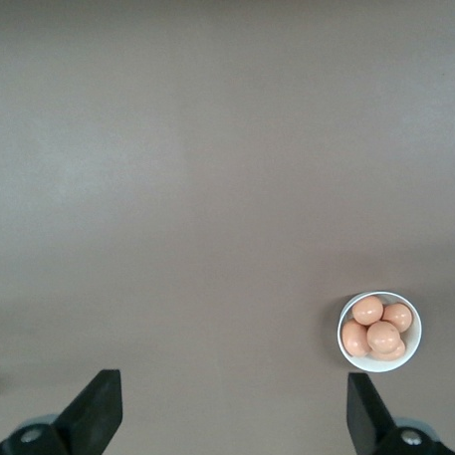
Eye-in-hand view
To get rid of the egg near (354, 333) with a single half-width crop, which side should I cut away, right or left? right
If the camera were rotated 180 degrees about its viewing axis, would the egg near (354, 333) appear to the right of the gripper? no
